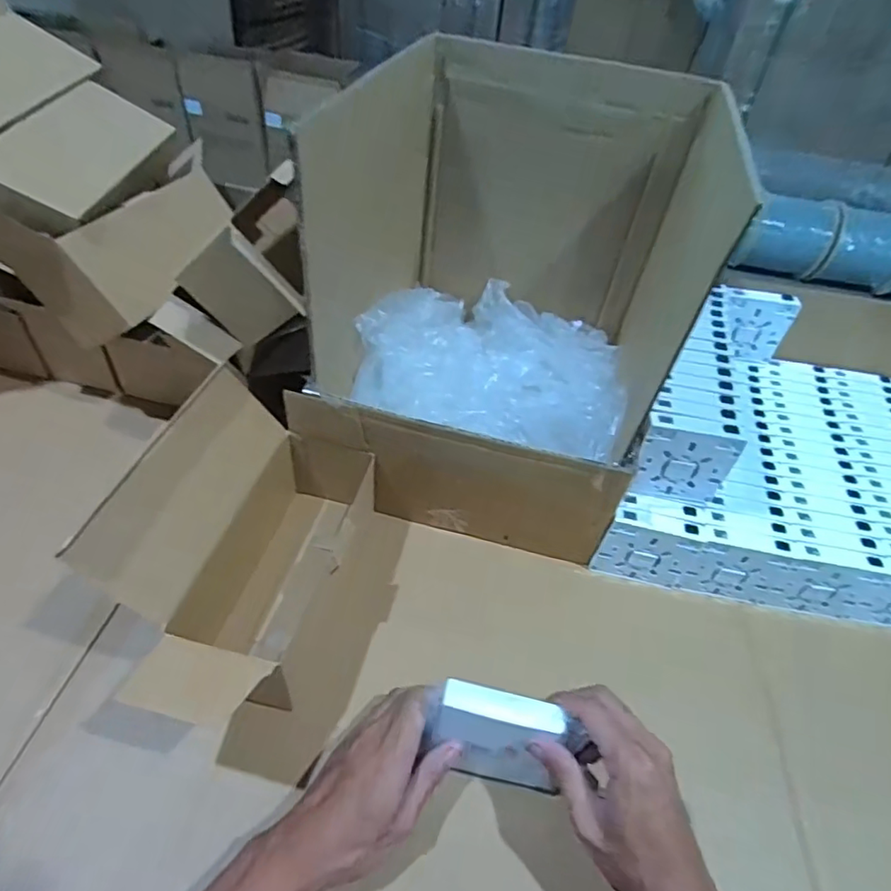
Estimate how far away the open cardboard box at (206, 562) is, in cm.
47.1
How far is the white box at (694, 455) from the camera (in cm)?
52.6
